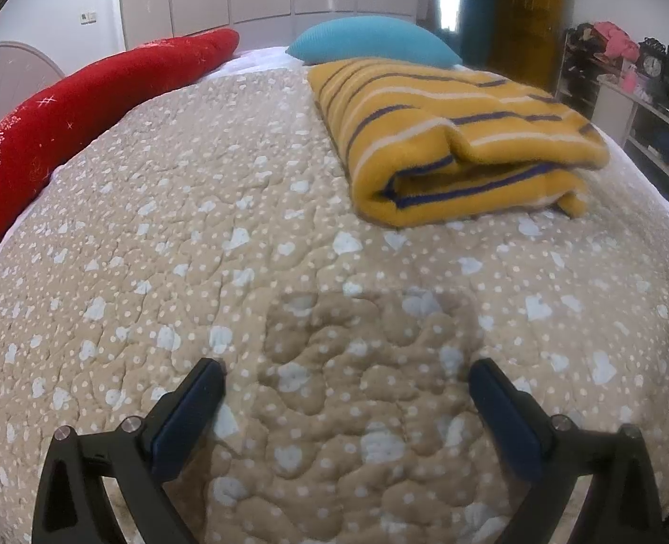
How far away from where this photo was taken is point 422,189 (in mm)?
146

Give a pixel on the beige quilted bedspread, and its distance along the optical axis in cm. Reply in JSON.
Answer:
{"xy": [207, 252], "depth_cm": 14.9}

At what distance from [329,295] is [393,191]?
0.200 feet

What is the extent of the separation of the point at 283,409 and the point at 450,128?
139 millimetres

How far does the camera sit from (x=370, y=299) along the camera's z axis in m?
0.122

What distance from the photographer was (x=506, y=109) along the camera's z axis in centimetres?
14.3

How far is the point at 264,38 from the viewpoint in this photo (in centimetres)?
148.4

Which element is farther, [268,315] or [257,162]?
[257,162]

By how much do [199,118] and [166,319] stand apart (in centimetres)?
33.4

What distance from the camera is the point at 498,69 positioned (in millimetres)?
2096

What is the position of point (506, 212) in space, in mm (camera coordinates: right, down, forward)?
(108, -38, 158)

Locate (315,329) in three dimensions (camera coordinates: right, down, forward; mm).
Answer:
(-7, 23, 114)

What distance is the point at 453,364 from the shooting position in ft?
0.326

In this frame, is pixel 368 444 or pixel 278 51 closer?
pixel 368 444

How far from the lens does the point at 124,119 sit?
387 millimetres

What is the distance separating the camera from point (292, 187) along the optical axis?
18.5 cm

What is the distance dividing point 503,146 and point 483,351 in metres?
0.105

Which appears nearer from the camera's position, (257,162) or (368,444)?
(368,444)
